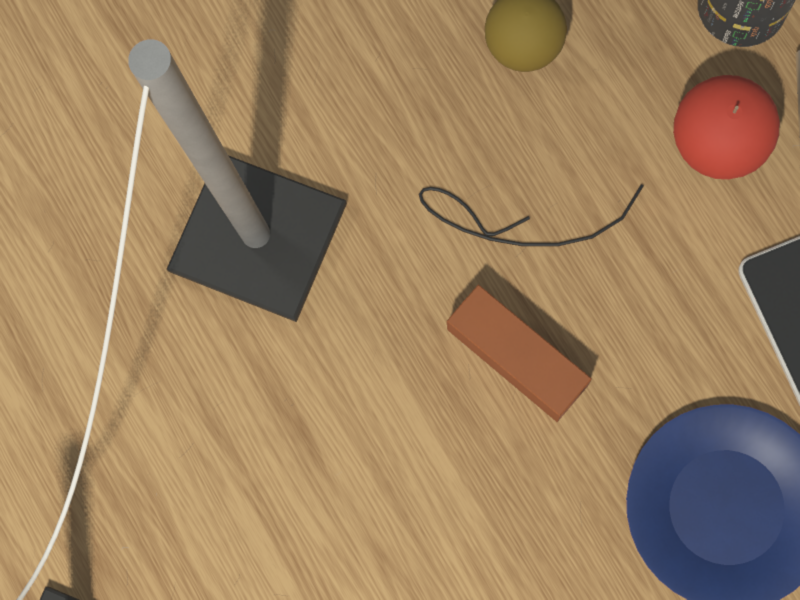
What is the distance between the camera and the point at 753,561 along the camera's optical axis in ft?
3.647

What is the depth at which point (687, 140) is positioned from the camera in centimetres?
112.9

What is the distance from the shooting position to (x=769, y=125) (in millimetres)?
1117

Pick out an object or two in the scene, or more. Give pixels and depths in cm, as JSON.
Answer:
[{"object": "ball", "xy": [525, 33], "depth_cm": 114.5}]

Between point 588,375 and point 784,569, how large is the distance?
0.686ft

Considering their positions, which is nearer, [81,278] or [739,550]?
[739,550]

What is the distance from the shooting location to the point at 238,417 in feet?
3.805

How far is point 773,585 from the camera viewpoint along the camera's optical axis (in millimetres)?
1099

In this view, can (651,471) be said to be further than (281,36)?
No

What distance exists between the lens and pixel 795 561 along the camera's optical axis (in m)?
1.103

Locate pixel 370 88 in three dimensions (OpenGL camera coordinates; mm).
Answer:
(-25, 176, -1210)

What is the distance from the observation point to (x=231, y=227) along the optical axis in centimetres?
117.6

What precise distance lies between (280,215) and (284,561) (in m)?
0.276

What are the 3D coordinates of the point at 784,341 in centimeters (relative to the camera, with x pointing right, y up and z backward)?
(30.2, -3.3, -114.1)

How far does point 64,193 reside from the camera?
1.205m

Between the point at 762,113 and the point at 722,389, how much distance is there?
0.713ft

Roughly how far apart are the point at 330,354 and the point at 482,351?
0.128m
